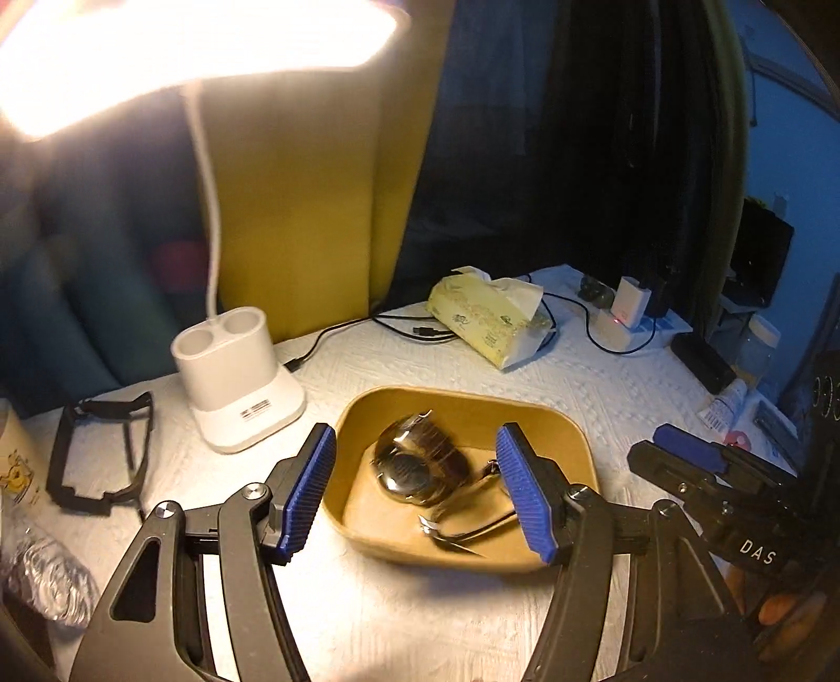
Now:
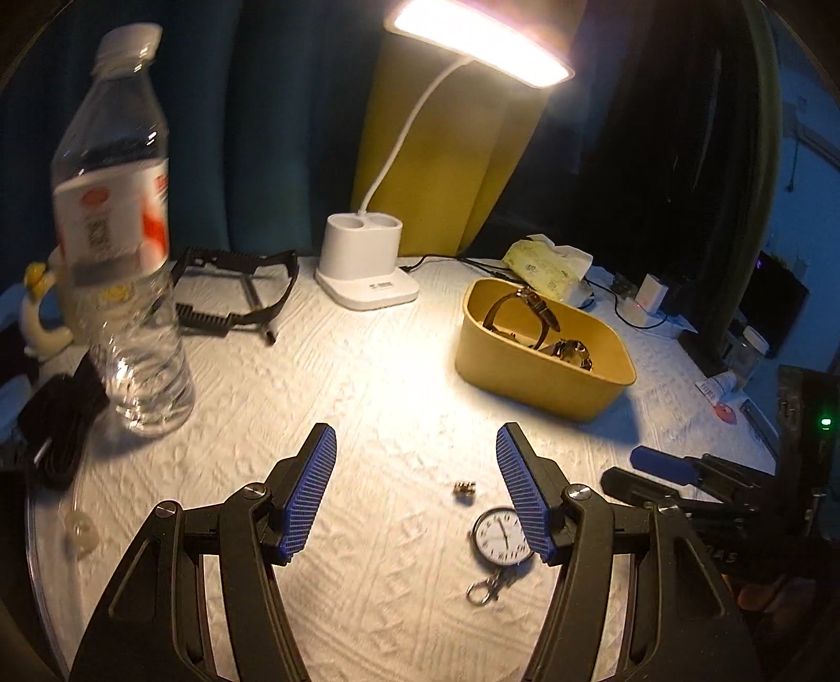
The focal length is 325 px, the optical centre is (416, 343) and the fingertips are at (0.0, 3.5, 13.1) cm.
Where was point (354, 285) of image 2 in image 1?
[223, 416]
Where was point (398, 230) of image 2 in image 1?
[259, 331]
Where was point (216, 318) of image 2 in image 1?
[95, 501]
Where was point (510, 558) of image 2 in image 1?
out of view
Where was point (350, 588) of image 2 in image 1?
out of view
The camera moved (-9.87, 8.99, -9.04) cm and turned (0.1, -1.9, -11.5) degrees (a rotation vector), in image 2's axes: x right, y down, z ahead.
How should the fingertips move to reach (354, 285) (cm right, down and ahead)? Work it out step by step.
Same point in image 1: (223, 416)
Lens distortion: too large to triangulate
Depth by eye ≈ 33.0 cm
Right of the camera ≈ -6.5 cm
Down from the camera ≈ -6.0 cm
From the fingertips = (right, down, depth) − fingertips = (-6.5, -6.0, 33.0) − (0.0, 3.5, 13.1) = (-6.5, -9.5, 19.9) cm
If I closed now, would that point be between the fingertips? no
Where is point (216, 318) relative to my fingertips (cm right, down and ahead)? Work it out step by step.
Same point in image 1: (95, 501)
Lens distortion: too large to triangulate
Depth by eye ≈ 22.7 cm
Right of the camera ≈ -16.3 cm
Down from the camera ≈ -2.0 cm
From the fingertips = (right, down, depth) − fingertips = (-16.3, -2.0, 22.7) − (0.0, 3.5, 13.1) = (-16.3, -5.5, 9.6) cm
If I closed now, would that point be between the fingertips? no
